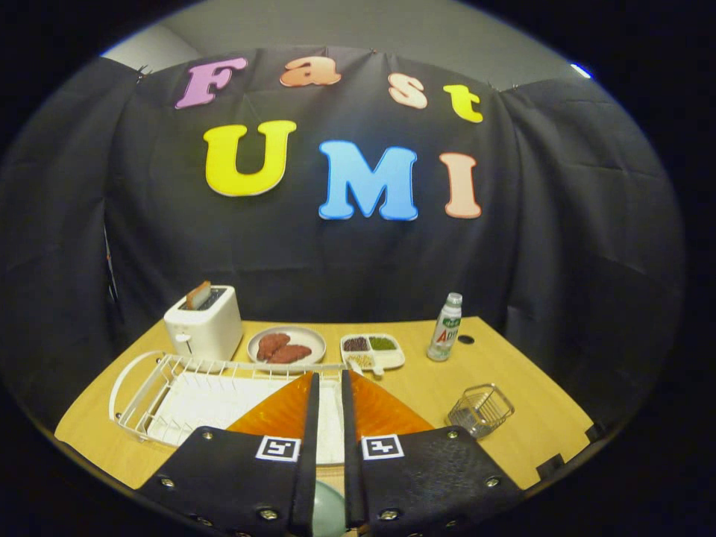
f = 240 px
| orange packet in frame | 0 |
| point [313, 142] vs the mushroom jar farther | not in the image |
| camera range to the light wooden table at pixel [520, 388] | 407 millimetres |
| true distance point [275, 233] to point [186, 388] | 564 millimetres |
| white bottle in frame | 1 |
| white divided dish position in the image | [372, 350] |
